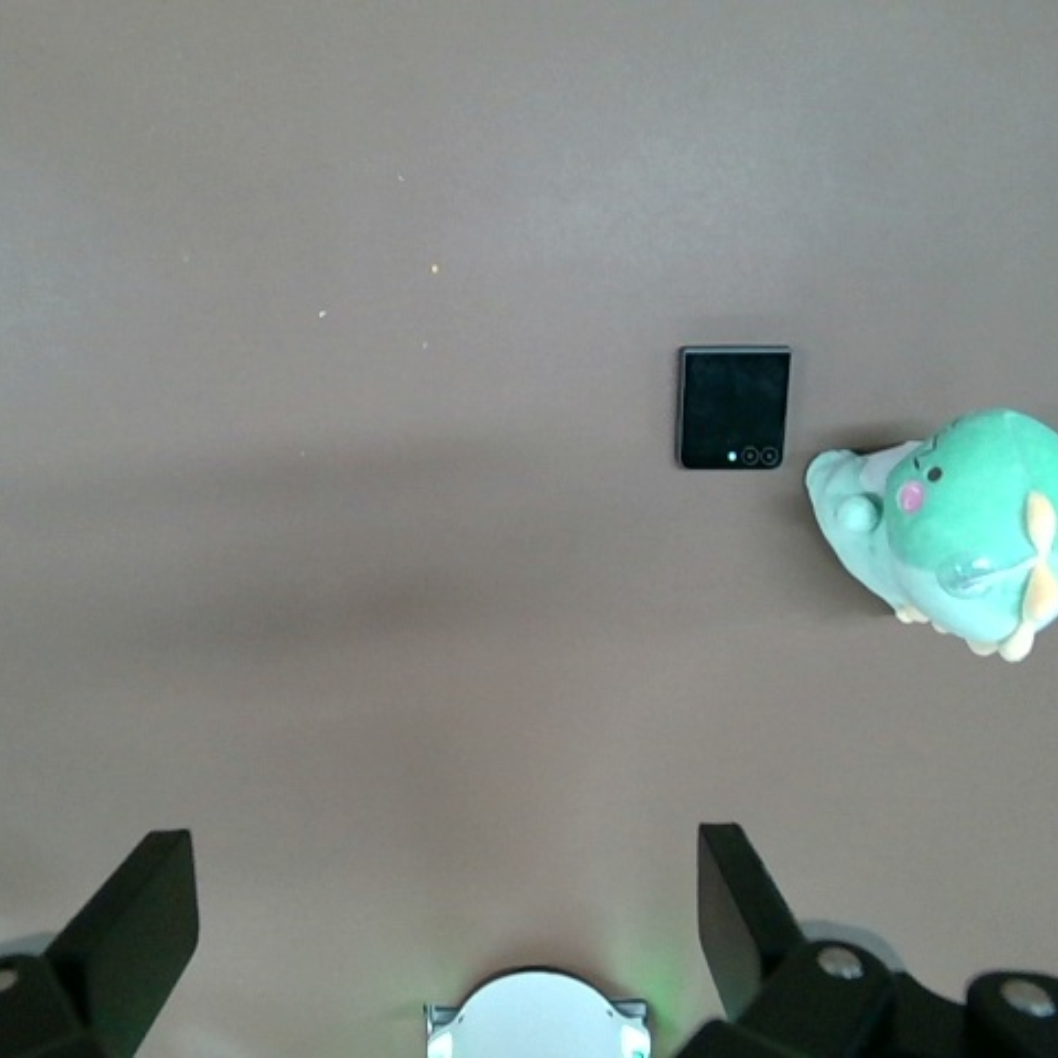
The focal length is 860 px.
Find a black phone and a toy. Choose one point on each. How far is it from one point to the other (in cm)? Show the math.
Black phone: pixel (730, 384), depth ≈ 57.3 cm
Toy: pixel (970, 527), depth ≈ 42.9 cm
Gap across the image ≈ 12.8 cm
Depth gap = 57.3 − 42.9 = 14.4 cm
Distance = √(gap across the image² + depth gap²) = √(12.8² + 14.4²) = 19.3 cm
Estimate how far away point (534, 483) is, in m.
0.605
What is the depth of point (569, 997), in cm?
69.1
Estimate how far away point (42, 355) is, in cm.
59.5
